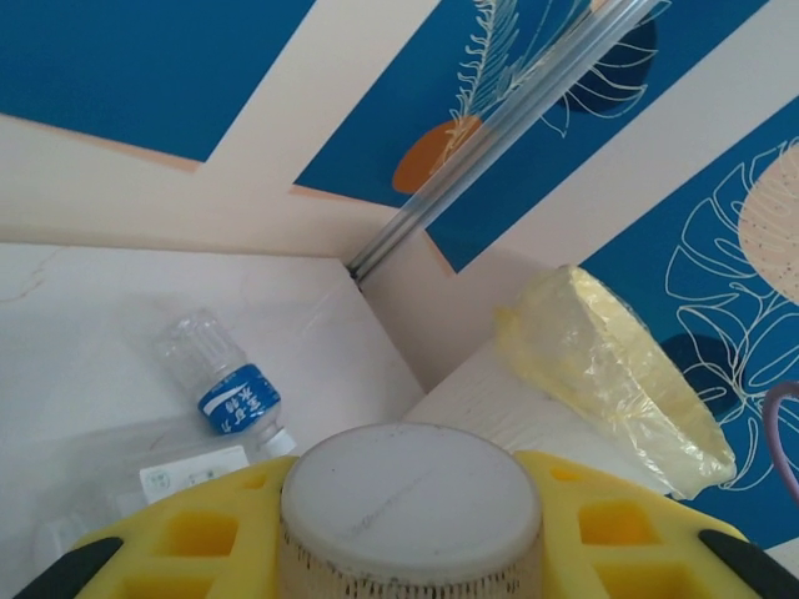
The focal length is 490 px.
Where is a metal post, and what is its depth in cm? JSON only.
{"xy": [499, 139], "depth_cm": 74.7}
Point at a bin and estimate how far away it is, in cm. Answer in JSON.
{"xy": [613, 362], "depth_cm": 42.8}
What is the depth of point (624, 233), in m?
0.672
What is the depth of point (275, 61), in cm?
44.3
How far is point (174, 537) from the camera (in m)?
0.067
